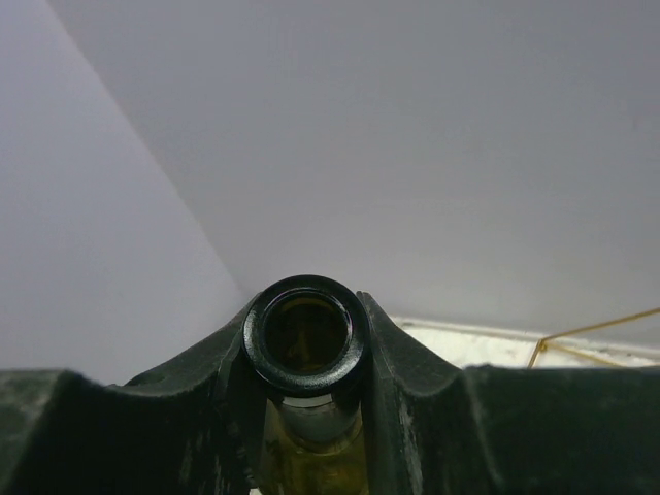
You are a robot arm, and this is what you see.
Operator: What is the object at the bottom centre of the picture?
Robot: A dark glass bottle
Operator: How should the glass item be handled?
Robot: Keep a firm but gentle grip on it and set it down slowly so the glass doesn't break.
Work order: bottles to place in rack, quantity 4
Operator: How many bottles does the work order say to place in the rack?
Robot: The work order says to place 4 bottles in the rack.
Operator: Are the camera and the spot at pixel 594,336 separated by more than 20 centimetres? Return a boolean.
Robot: True
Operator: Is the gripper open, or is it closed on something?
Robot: Closed on something
